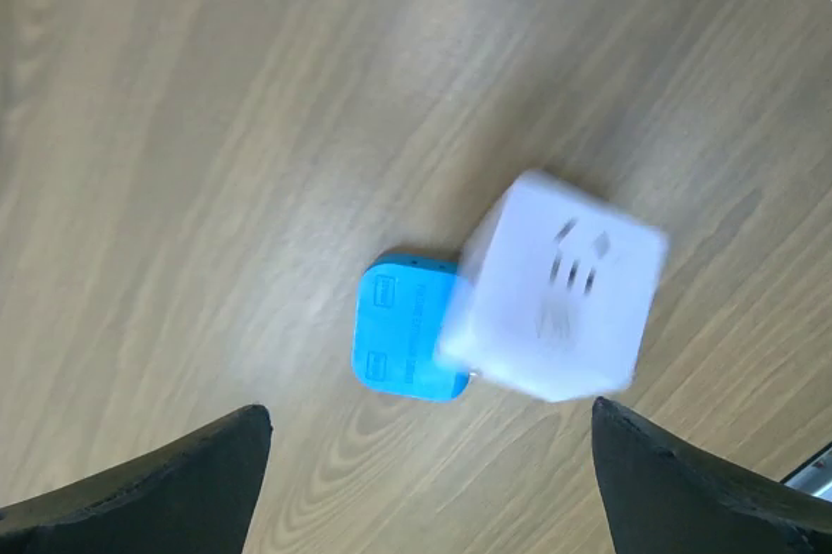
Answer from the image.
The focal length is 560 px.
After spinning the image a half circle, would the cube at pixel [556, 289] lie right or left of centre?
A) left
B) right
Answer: A) left
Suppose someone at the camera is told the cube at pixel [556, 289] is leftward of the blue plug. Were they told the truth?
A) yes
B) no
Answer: B) no
